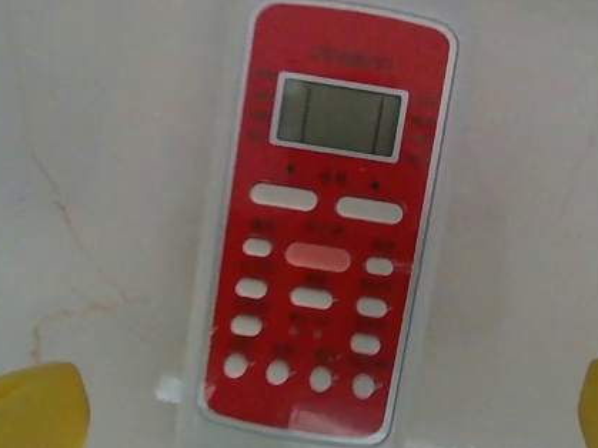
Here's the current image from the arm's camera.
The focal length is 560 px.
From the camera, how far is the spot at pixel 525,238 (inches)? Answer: 5.5
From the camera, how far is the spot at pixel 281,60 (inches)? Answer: 4.6
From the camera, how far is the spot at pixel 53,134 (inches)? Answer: 5.6
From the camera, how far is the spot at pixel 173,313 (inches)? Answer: 5.8
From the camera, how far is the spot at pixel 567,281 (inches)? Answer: 5.5
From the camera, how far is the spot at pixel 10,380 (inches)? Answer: 3.5
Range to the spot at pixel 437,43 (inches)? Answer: 4.5
